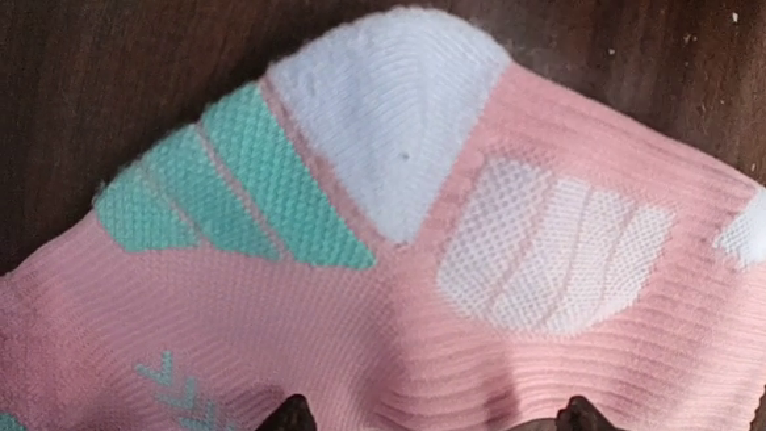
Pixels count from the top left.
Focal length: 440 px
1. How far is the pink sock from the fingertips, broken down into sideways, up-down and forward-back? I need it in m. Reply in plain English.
0.006m left, 0.045m up and 0.009m forward.
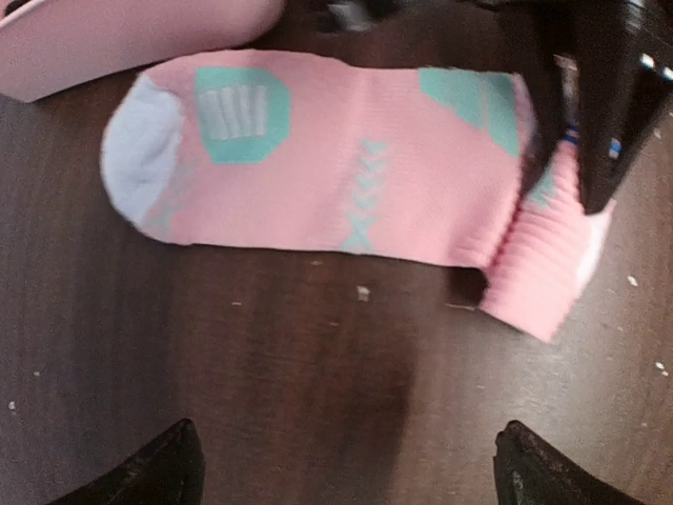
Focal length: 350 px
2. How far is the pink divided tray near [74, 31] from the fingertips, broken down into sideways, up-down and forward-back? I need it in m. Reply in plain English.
0.134m left, 0.144m up and 0.083m forward.
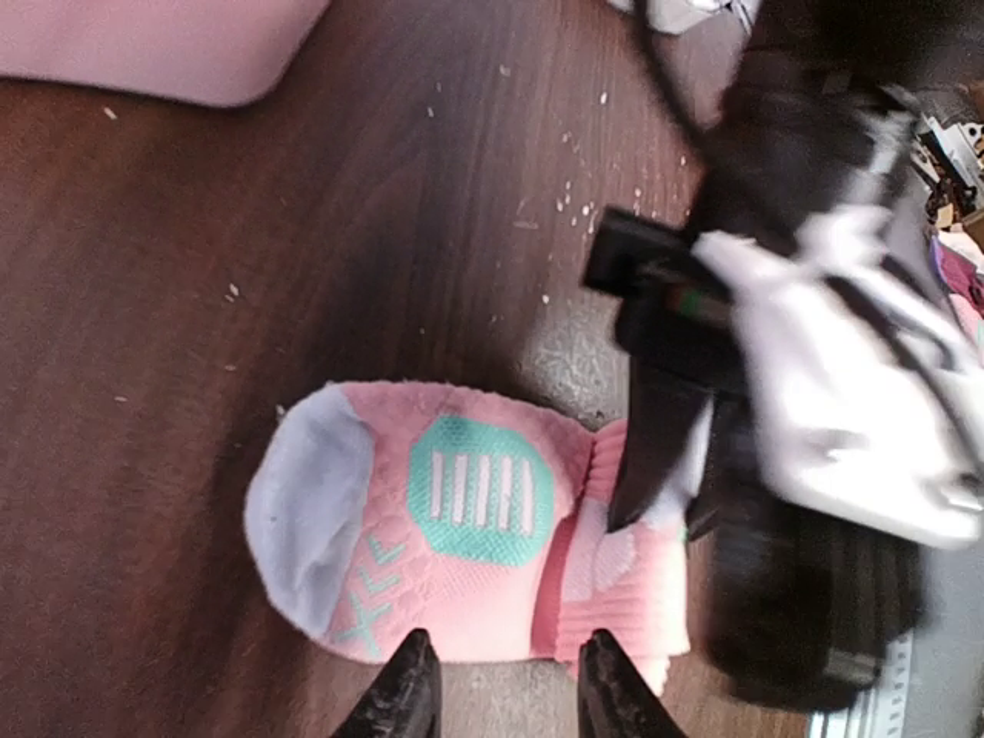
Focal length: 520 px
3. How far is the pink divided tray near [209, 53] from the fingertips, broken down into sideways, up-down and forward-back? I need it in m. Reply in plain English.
0.142m left, 0.154m up and 0.166m forward.
